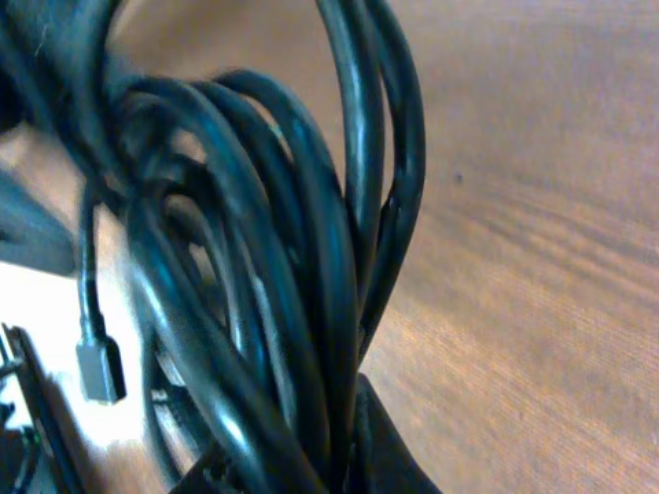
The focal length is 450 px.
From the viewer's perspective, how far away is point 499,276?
0.873 ft

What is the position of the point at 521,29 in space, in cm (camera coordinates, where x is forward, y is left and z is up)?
(33.8, -14.3, 16.3)

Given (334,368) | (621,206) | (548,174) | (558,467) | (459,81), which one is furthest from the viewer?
(459,81)

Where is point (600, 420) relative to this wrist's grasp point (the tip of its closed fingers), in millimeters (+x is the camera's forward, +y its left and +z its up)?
(119, -132, -47)

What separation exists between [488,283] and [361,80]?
0.21 metres

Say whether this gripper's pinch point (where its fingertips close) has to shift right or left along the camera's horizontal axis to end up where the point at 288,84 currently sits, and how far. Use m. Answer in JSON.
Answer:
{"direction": "left", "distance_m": 0.037}

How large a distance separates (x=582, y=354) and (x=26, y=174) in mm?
807

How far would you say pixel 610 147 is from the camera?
26.7cm

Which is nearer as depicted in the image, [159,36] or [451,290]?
[451,290]

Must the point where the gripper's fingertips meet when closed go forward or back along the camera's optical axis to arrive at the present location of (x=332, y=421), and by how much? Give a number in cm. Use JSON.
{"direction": "back", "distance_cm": 2.1}

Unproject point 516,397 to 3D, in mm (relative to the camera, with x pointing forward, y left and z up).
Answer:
(235, -97, -78)

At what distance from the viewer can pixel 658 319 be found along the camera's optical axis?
0.22 meters

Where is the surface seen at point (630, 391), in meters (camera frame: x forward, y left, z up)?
(0.213, -0.141, -0.068)

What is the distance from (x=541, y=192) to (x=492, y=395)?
0.12 meters

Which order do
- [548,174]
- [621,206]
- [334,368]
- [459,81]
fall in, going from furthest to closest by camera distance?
[459,81], [548,174], [621,206], [334,368]

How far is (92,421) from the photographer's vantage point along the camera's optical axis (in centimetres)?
37.8

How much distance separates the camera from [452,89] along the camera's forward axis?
34.5cm

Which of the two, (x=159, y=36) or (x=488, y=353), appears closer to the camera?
(x=488, y=353)

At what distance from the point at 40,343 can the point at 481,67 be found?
1.670 feet

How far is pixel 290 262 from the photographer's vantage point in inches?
3.19

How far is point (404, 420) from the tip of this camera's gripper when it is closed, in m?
0.18

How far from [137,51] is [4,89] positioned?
64.5 cm

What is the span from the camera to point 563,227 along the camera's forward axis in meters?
0.26

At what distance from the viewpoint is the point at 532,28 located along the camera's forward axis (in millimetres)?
334

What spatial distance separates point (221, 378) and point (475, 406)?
0.21 m

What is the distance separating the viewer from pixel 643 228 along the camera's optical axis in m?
0.24

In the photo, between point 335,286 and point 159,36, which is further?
point 159,36
